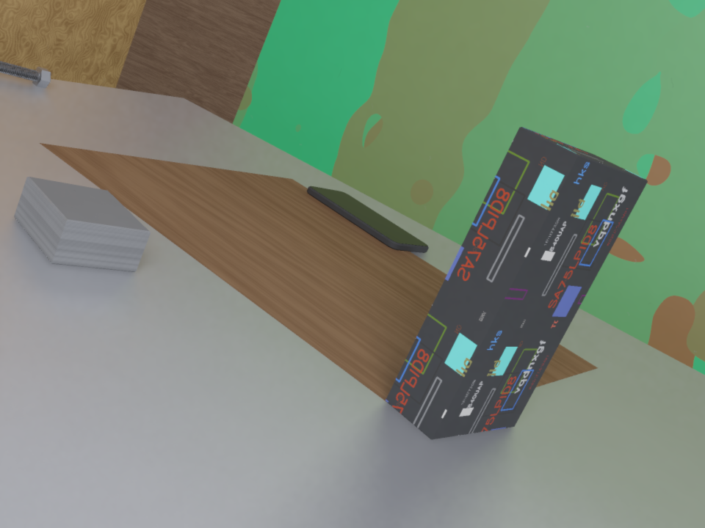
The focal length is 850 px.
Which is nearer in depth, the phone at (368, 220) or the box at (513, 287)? the box
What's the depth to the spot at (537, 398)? approximately 65.2 cm
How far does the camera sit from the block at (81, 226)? approximately 50.8 cm
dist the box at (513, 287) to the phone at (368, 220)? approximately 47.0 cm
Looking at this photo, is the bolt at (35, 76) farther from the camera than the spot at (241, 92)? no
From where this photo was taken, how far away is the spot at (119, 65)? approximately 124.7 cm
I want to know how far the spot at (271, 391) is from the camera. approximately 47.4 cm
